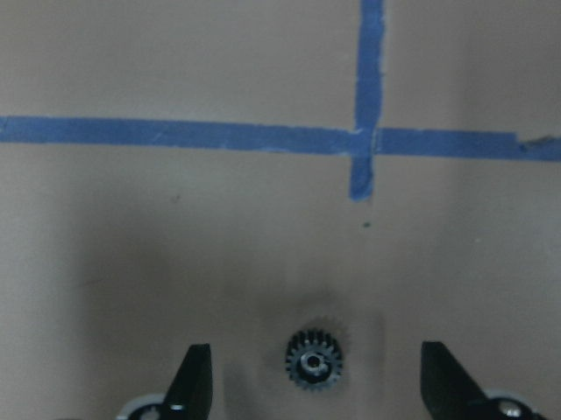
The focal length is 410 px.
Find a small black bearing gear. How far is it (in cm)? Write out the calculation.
Position in the image: (314, 356)
Opposite edges: (314, 329), (314, 389)
Size in pixels = 389 - 329 = 60 px
True size: about 2.3 cm
Distance = focal length * true size / size in pixels = 410 * 2.3 / 60 = 15.7 cm
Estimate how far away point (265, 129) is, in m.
0.15
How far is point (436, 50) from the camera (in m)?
0.15
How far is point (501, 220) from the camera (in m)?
0.15
